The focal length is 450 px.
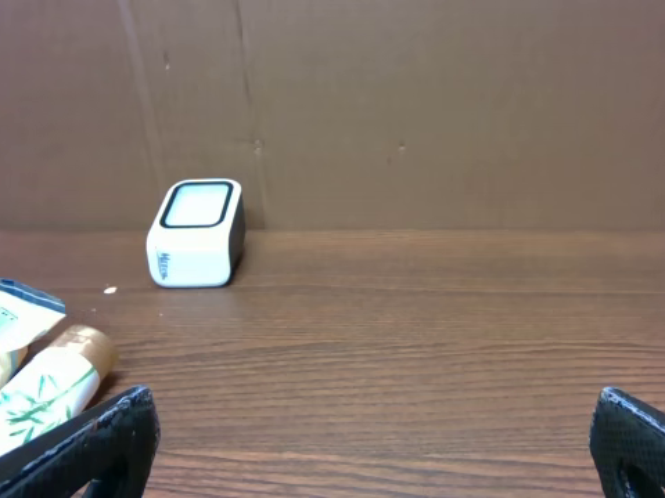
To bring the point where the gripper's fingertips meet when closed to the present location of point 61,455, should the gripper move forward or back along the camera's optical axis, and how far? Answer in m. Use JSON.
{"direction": "back", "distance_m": 0.023}

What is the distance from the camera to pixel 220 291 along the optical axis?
1.667ft

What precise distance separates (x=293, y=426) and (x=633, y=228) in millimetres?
554

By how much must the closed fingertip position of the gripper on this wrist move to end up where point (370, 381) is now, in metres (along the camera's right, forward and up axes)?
(0.023, 0.267, -0.072)

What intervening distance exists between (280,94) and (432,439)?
0.452 metres

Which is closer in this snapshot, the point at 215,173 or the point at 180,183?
the point at 180,183

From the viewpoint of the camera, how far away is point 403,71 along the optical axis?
0.552 metres

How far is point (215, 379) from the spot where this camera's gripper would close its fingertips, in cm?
31.0

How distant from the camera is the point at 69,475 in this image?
7.3cm

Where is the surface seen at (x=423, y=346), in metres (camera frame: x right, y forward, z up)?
(0.082, 0.397, -0.087)

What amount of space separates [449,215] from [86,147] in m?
0.513

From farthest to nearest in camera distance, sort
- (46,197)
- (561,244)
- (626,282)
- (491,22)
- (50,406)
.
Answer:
1. (46,197)
2. (561,244)
3. (491,22)
4. (626,282)
5. (50,406)

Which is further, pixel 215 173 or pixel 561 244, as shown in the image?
pixel 215 173

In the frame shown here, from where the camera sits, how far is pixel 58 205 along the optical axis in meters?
0.693

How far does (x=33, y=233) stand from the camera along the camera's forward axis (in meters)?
0.692

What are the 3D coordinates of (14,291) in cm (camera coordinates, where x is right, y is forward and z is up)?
(-25.9, 38.8, -3.5)

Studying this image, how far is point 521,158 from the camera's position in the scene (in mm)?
579

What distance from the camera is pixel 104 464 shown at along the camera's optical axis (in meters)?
0.082

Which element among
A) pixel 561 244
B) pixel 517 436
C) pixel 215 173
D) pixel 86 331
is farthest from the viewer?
pixel 215 173

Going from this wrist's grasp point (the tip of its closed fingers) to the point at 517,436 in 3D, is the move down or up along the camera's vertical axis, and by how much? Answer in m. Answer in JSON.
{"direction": "down", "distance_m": 0.096}

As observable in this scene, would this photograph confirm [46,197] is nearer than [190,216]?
No

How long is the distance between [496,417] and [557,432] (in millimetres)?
42

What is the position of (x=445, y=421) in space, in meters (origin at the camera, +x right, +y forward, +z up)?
(0.082, 0.318, -0.125)

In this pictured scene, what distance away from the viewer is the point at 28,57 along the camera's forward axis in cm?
60.2

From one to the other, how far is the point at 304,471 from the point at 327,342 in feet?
0.441

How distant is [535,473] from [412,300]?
0.216 m

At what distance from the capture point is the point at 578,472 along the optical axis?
0.890 ft
